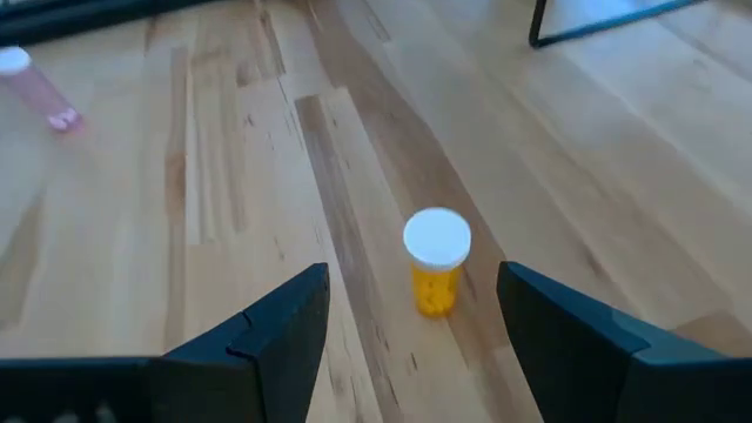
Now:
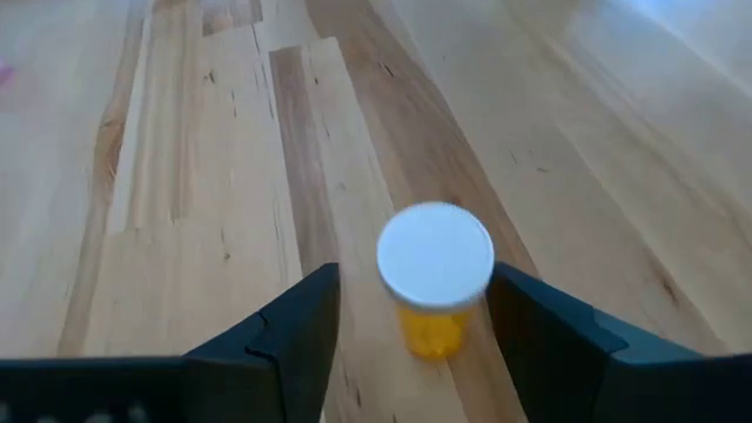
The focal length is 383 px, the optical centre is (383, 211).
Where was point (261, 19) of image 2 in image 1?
[284, 72]
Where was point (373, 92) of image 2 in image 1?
[379, 130]
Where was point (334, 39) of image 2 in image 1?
[345, 88]
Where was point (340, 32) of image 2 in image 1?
[349, 82]
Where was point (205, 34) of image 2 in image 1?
[239, 86]
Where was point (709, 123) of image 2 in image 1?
[623, 148]
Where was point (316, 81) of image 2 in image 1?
[334, 123]
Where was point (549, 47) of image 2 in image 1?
[510, 92]
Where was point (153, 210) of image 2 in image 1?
[220, 225]
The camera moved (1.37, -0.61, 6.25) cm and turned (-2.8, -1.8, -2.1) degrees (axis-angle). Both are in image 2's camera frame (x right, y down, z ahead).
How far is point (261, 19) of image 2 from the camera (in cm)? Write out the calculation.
In image 1: (284, 72)
Lens distortion: small
Without the rotation = (284, 72) rotated by (2.8, 1.8, 2.1) degrees = (300, 48)
Disparity in x = 300 - 261 = 39 px
Pixels from centre = 300 - 383 = -83 px
Depth = (focal length * move right - pixels from centre * move ahead) / disparity = (383 * 1.37 - (-83) * 6.25) / 39 = (524.71 - (-518.75)) / 39 = 1043.46 / 39 = 26.8 cm
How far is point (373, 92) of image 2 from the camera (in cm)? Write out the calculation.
In image 1: (379, 130)
Lens distortion: small
Without the rotation = (379, 130) rotated by (2.8, 1.8, 2.1) degrees = (394, 110)
Disparity in x = 394 - 373 = 21 px
Pixels from centre = 394 - 383 = 11 px
Depth = (focal length * move right - pixels from centre * move ahead) / disparity = (383 * 1.37 - 11 * 6.25) / 21 = (524.71 - 68.75) / 21 = 455.96 / 21 = 21.7 cm
